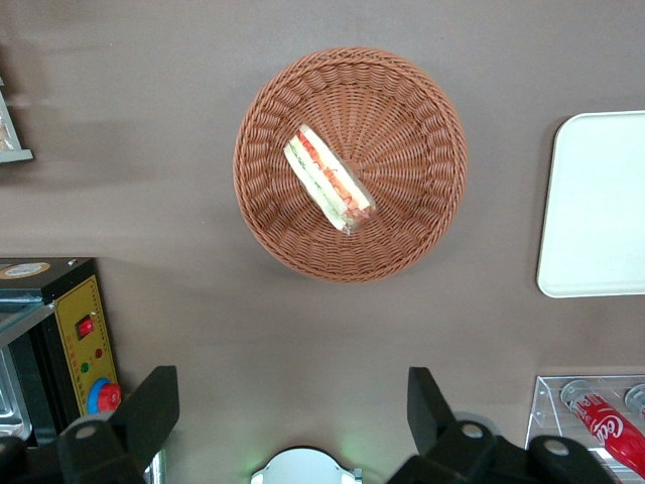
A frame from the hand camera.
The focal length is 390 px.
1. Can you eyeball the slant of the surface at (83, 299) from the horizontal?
89 deg.
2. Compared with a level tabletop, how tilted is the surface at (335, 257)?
54 deg.
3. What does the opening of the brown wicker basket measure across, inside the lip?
10.7 inches.
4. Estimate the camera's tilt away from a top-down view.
17 deg.
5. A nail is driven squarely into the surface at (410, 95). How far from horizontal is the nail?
27 deg.
